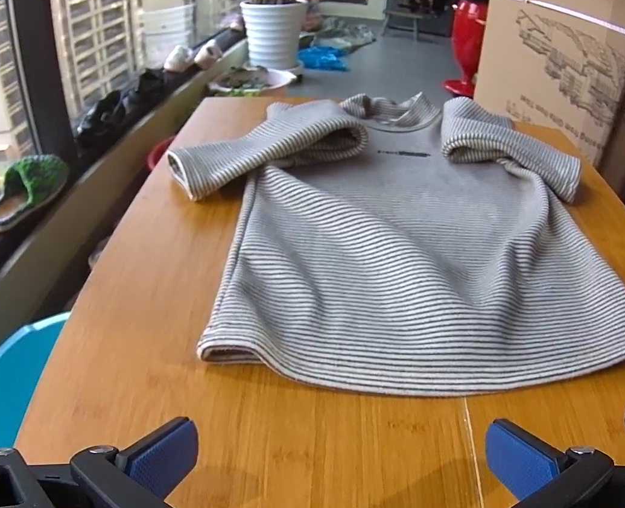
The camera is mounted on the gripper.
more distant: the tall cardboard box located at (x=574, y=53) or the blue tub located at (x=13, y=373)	The tall cardboard box.
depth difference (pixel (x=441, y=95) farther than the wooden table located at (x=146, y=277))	189.2 centimetres.
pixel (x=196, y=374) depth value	26.1 centimetres.
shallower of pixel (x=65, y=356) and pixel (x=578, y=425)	Pixel (x=578, y=425).
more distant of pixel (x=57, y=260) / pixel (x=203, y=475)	Pixel (x=57, y=260).
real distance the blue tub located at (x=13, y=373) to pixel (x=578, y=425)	82.7 centimetres.
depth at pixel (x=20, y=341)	67.8 centimetres.
